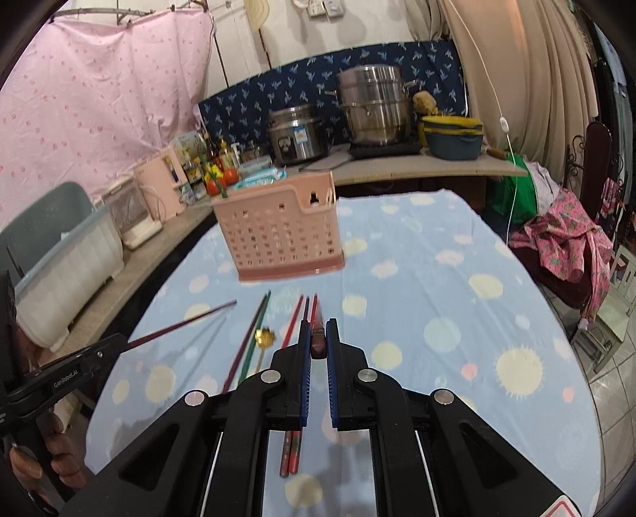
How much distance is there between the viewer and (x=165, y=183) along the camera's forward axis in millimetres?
719

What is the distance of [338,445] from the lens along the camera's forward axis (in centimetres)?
18.4

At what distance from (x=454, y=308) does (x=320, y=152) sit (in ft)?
3.08

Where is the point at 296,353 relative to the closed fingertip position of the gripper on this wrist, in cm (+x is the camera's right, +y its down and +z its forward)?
(-1.0, -0.4, -3.9)

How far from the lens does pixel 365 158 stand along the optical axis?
2.897ft

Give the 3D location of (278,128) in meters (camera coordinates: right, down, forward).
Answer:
(-0.175, -0.591, 0.924)

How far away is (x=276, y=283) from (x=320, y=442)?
0.851ft

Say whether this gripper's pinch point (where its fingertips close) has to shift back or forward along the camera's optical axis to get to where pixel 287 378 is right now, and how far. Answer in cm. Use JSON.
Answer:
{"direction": "back", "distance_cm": 5.2}

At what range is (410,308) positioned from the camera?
299mm

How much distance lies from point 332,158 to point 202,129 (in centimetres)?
88.2

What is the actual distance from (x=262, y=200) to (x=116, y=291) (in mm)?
429

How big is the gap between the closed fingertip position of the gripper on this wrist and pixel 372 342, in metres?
0.16

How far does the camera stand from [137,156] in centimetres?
76.9

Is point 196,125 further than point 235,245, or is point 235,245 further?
point 196,125

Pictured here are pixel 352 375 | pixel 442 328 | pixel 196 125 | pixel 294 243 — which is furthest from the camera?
pixel 196 125

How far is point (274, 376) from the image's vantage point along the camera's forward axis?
0.242 feet

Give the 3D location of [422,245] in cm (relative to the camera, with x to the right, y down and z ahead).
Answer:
(17.9, -3.8, 40.2)

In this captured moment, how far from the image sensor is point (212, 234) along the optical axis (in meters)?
0.62

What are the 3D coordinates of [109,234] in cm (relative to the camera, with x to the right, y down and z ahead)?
(-53.9, -8.3, 45.7)

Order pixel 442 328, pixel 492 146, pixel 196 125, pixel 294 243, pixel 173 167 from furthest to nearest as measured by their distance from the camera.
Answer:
pixel 196 125 > pixel 492 146 > pixel 173 167 > pixel 294 243 > pixel 442 328

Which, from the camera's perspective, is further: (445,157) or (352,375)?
(445,157)

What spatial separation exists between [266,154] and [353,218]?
0.85 metres

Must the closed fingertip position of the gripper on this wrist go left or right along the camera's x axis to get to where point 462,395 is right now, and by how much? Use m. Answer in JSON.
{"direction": "right", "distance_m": 0.141}

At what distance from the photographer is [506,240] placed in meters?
0.78

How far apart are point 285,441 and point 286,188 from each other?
1.000 feet

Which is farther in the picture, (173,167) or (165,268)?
(173,167)

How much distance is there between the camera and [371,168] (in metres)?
0.76
